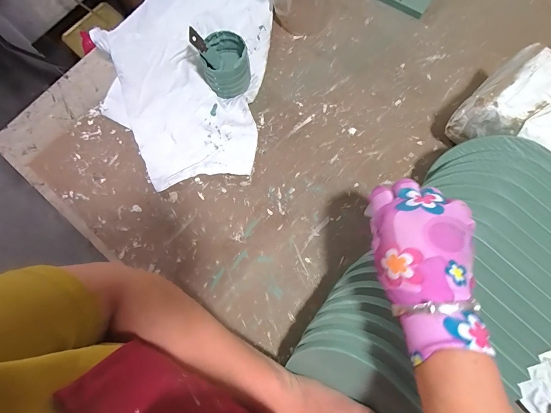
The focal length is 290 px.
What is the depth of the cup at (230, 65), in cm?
40.7
